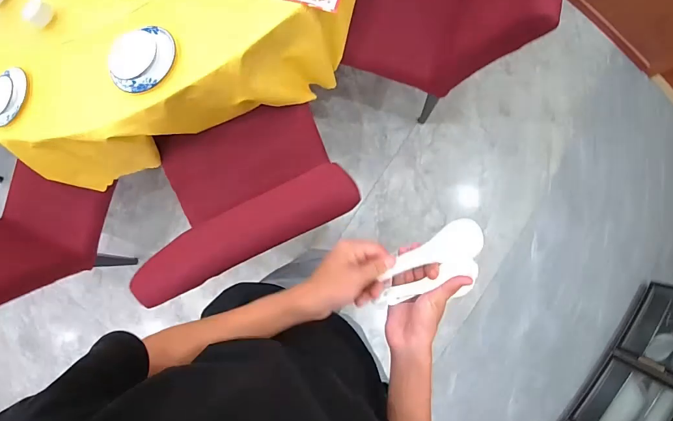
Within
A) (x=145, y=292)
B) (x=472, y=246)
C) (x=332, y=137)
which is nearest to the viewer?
(x=472, y=246)

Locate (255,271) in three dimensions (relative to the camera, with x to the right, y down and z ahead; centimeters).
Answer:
(-29.4, 21.7, 142.0)

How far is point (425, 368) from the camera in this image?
45.0 centimetres

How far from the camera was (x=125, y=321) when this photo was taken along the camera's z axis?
4.955 ft

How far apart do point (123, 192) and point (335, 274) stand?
1.38 meters

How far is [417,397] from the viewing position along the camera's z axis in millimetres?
442

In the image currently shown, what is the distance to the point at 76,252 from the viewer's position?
3.341 ft

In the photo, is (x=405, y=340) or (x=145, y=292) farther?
(x=145, y=292)

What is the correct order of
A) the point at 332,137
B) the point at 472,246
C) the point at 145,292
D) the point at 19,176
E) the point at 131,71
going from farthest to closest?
1. the point at 332,137
2. the point at 19,176
3. the point at 131,71
4. the point at 145,292
5. the point at 472,246

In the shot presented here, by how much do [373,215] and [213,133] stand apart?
733 mm

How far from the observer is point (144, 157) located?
1.07 meters

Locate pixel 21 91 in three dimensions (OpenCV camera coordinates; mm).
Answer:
(-777, -323, 743)

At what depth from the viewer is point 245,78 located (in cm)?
85.2

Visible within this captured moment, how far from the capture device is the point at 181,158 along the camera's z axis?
102.6cm

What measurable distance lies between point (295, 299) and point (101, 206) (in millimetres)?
962

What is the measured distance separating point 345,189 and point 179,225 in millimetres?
1040

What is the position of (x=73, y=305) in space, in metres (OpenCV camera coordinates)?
(-1.169, 0.394, 1.474)

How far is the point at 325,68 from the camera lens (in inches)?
42.00

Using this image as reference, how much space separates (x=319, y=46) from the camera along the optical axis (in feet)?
3.16

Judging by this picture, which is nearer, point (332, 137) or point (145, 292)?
point (145, 292)

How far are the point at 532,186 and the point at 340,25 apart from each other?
1.05 m

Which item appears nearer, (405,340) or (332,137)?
(405,340)

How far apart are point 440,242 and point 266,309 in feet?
0.71
